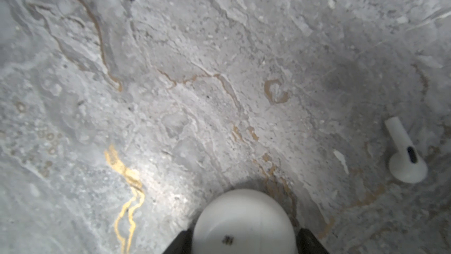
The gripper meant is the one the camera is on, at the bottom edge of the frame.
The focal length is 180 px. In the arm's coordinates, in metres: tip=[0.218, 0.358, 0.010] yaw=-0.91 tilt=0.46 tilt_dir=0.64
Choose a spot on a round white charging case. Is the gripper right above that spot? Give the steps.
Round white charging case: at (243, 243)
Where the gripper would land: (242, 240)
Error right in the picture ≈ 0.001 m
Error up in the picture ≈ 0.006 m
Picture right, in the arm's axes = (cos(yaw), sin(yaw)) = (cos(-0.91), sin(-0.91)) = (0.614, -0.790)
Picture up, in the arm's axes = (-sin(yaw), cos(yaw)) = (0.790, 0.614)
Move = error right × picture right + error up × picture up = 0.001 × (0.614, -0.790) + 0.006 × (0.790, 0.614) = (0.005, 0.003) m
New position = tip + move = (0.218, 0.358) + (0.005, 0.003) = (0.223, 0.361) m
Distance to move = √(0.005² + 0.003²) = 0.006 m
Lined up (within 0.02 m)? 0.006 < 0.02, so yes
